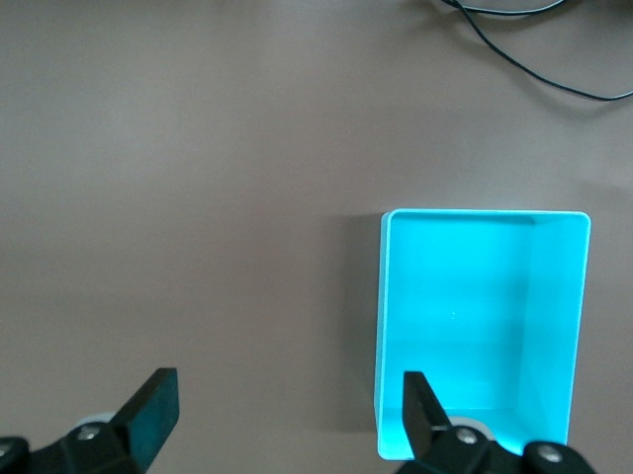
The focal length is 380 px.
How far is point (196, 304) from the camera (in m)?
0.559
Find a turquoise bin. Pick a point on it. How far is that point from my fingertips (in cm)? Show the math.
Where the fingertips would meet: at (293, 377), depth ≈ 16.4 cm
Turquoise bin: at (480, 295), depth ≈ 55.8 cm
Ahead = object depth − fingertip depth = 55.8 − 16.4 = 39.4 cm
Right of the fingertips ≈ 24.7 cm
Down from the fingertips ≈ 2.4 cm
Distance = √(ahead² + right² + down²) = √(39.4² + 24.7² + 2.4²) = 46.6 cm
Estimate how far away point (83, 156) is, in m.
0.532
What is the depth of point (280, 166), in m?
0.535
